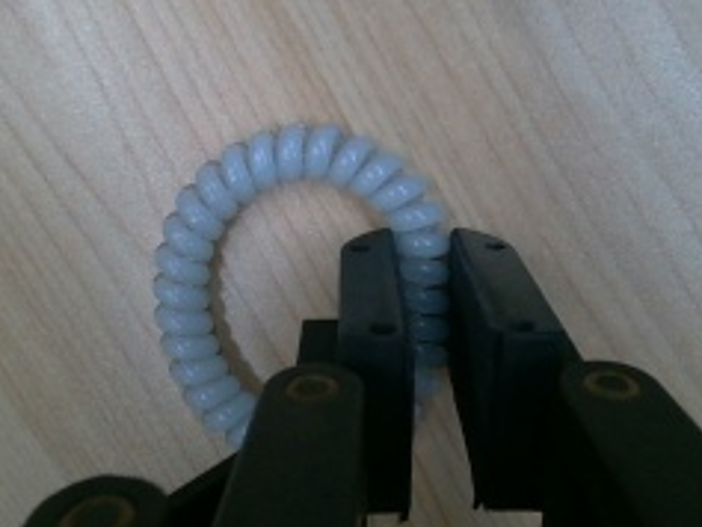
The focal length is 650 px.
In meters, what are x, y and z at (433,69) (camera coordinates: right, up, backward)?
(0.014, 0.032, -0.103)

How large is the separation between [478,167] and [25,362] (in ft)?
0.28

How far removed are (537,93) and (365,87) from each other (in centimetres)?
2.8

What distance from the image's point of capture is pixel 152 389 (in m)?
0.11

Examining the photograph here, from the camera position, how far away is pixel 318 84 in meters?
0.10

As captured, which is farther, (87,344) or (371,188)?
(87,344)

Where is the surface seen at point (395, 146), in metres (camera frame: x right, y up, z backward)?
(0.007, 0.019, -0.105)

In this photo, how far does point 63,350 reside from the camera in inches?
4.47

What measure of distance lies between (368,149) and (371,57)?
0.61 inches

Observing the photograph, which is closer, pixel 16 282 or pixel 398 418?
pixel 398 418

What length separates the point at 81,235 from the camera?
110 mm

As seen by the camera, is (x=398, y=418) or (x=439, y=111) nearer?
(x=398, y=418)

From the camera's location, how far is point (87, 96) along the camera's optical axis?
0.346 feet

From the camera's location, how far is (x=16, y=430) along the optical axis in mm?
117

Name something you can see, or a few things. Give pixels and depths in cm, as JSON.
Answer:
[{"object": "coil", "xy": [229, 199], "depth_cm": 9.5}]

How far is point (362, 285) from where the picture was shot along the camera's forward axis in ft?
0.26

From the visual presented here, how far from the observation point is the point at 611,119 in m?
0.10

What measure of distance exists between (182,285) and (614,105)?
7.5 cm
